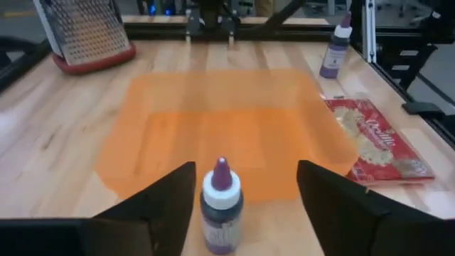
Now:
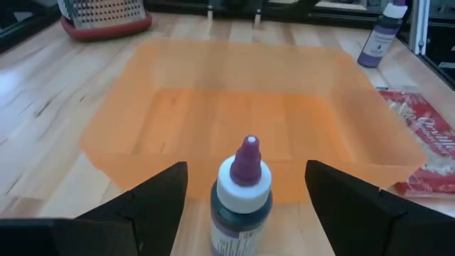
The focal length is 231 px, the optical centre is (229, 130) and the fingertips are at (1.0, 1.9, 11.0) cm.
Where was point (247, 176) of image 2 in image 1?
[222, 184]
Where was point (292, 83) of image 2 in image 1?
[263, 99]
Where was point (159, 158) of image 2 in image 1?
[157, 174]
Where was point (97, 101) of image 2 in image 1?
[96, 129]
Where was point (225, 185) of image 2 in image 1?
[208, 191]
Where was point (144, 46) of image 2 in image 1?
[137, 80]
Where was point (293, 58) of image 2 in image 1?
[262, 80]
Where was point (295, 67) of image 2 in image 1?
[264, 86]
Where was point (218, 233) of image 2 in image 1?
[207, 226]
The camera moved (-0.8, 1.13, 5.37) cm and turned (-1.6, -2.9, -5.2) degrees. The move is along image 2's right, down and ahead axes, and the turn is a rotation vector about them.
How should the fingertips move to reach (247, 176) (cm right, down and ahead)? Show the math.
Match in image 1: (222, 184)
Lens distortion: small
With the camera's turn undone = (222, 184) rotated by (1.6, 2.9, 5.2) degrees = (229, 177)
Disparity in x = 229 - 247 = -18 px
Pixels from centre = 229 - 229 = 0 px
Depth = (focal length × move right - pixels from centre × move ahead) / disparity = (231 × (-0.8) - 0 × 5.37) / (-18) = (-184.8 - 0) / (-18) = -184.8 / (-18) = 10.3 cm
Right of the camera = (x - centre x) × depth / focal length = (247 - 229) × 10.3 / 231 = 0.8 cm
Down from the camera = (y - centre y) × depth / focal length = (176 - 130) × 10.3 / 231 = 2.1 cm
From the fingertips = (right, down, depth) - fingertips = (0.8, 2.1, 10.3) - (1.0, 1.9, 11.0) = (-0.2, 0.2, -0.7) cm
Between the fingers? yes
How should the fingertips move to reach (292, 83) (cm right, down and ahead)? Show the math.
Match in image 1: (263, 99)
Lens distortion: small
With the camera's turn undone = (263, 99) rotated by (1.6, 2.9, 5.2) degrees = (278, 96)
Disparity in x = 278 - 292 = -14 px
Pixels from centre = 278 - 229 = 49 px
Depth = (focal length × move right - pixels from centre × move ahead) / disparity = (231 × (-0.8) - 49 × 5.37) / (-14) = (-184.8 - 263.13) / (-14) = -447.93 / (-14) = 32.0 cm
Right of the camera = (x - centre x) × depth / focal length = (292 - 229) × 32.0 / 231 = 8.7 cm
Down from the camera = (y - centre y) × depth / focal length = (83 - 130) × 32.0 / 231 = -6.5 cm
From the fingertips = (right, down, depth) - fingertips = (8.7, -6.5, 32.0) - (1.0, 1.9, 11.0) = (7.7, -8.4, 21.0) cm
Between the fingers? no
